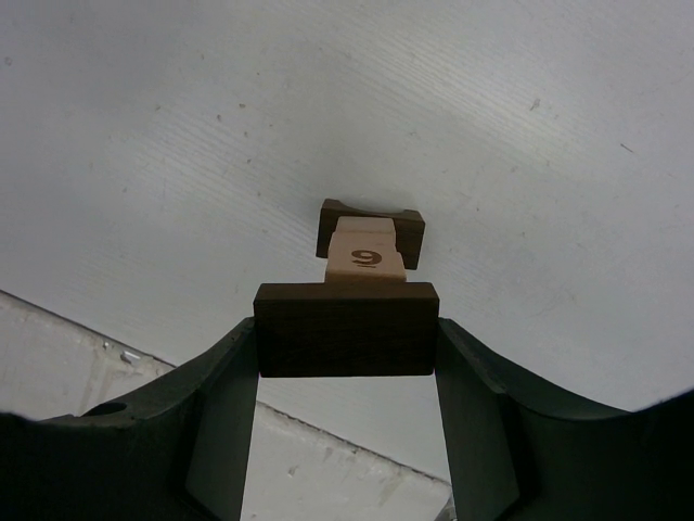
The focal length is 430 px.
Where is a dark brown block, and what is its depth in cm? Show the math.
Location: (319, 330)
Opposite edges: (346, 283), (347, 375)
Apparent size = √((347 - 346)² + (375 - 283)²) = 92 px
Actual size ≈ 3.1 cm
Distance from the camera = focal length · actual size / apparent size = 430 · 3.1 / 92 = 14.5 cm
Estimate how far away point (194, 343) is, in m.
0.301
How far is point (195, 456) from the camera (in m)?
0.081
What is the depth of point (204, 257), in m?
0.279
